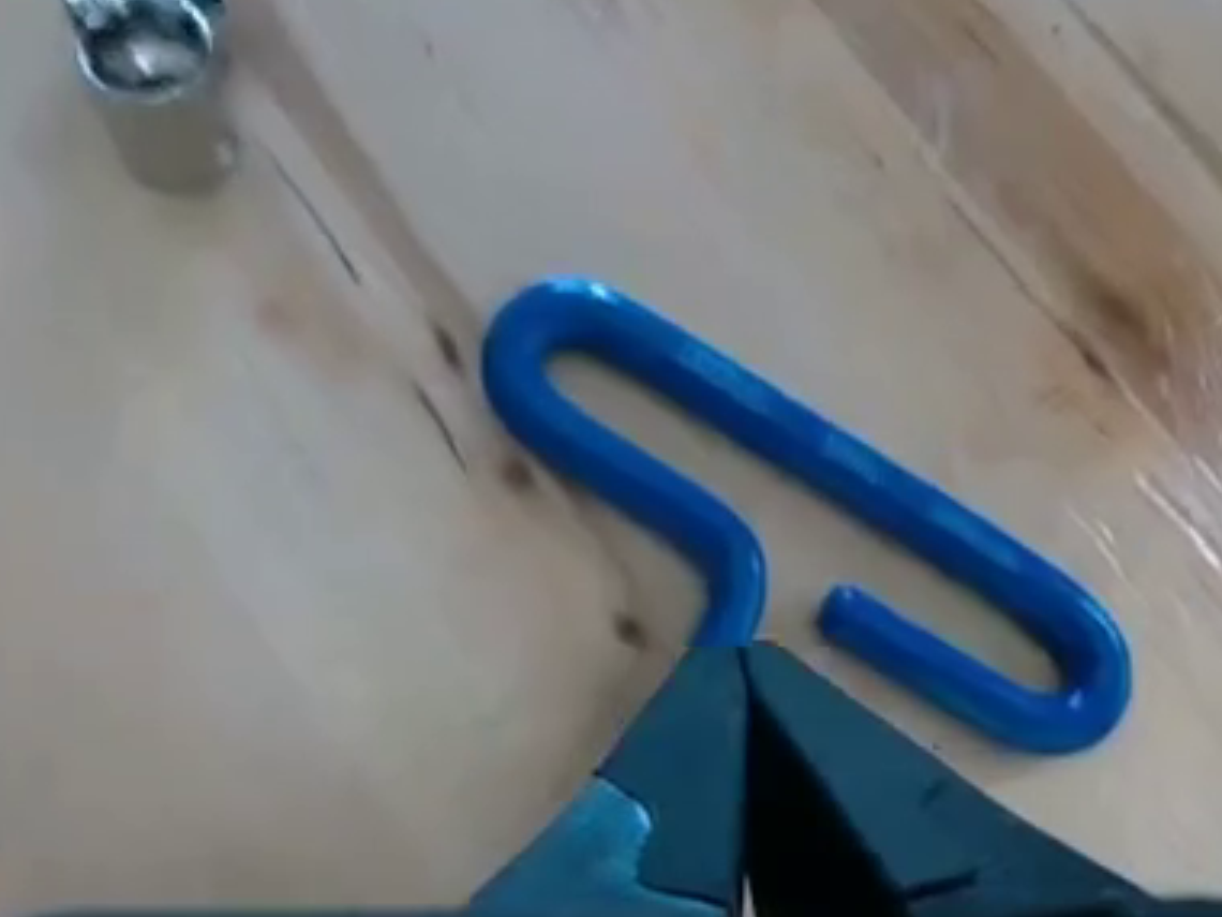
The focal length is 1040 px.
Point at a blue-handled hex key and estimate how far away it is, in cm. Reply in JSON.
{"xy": [570, 313], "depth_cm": 15.0}
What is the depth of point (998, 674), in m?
0.149
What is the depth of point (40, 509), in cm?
13.2
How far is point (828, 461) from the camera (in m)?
0.151
